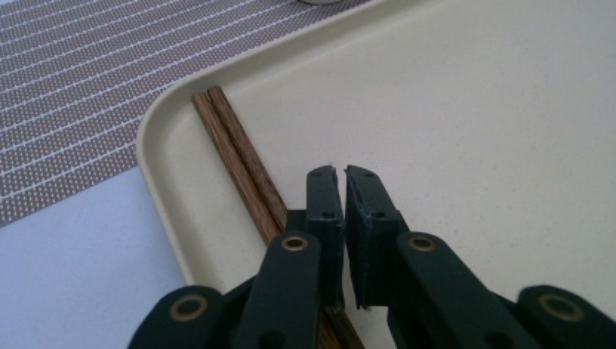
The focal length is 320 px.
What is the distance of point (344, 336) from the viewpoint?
90mm

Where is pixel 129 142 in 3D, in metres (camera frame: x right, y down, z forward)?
(-0.081, -0.014, 0.144)

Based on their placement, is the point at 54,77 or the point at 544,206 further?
the point at 54,77

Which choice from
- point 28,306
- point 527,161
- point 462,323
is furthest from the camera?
point 527,161

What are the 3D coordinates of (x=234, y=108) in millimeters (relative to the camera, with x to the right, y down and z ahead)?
(-34, -31, 149)

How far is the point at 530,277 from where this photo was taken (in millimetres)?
114

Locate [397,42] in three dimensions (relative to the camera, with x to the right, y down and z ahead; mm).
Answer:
(47, -70, 170)

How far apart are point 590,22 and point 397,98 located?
0.12 metres

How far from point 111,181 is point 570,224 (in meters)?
0.18

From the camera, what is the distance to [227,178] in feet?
0.44

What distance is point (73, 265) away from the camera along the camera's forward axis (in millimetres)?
119

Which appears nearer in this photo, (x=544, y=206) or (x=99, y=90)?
(x=544, y=206)

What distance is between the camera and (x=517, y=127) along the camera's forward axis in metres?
0.14

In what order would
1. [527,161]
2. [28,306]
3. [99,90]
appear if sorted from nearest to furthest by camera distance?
1. [28,306]
2. [527,161]
3. [99,90]

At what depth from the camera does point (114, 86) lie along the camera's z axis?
0.16 meters

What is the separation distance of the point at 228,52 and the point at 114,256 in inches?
4.43

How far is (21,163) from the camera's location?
0.457 feet

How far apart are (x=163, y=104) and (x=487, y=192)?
0.459 feet

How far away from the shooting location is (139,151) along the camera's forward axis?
0.12 m

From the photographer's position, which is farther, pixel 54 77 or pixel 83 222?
pixel 54 77

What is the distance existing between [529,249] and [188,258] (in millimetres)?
123

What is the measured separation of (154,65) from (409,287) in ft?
0.54

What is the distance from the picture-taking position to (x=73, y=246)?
4.80 inches
